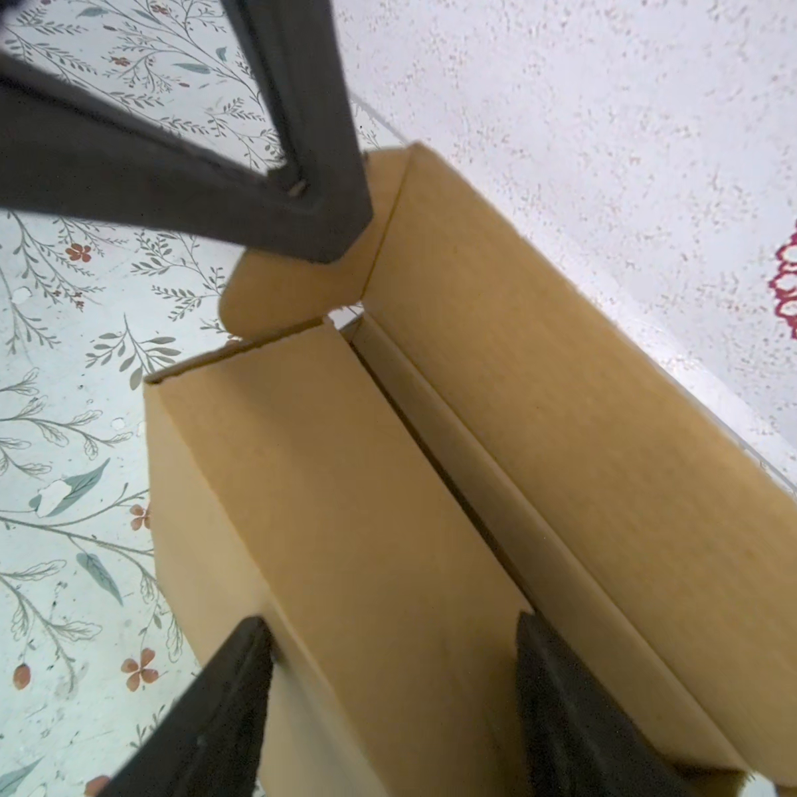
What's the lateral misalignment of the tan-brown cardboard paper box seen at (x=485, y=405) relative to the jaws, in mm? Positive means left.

-23

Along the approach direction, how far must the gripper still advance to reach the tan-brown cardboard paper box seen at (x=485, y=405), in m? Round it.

0.04

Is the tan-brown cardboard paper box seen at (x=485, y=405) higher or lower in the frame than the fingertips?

higher

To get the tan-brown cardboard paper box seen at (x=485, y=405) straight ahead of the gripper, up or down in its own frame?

up

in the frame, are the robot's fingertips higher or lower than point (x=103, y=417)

lower

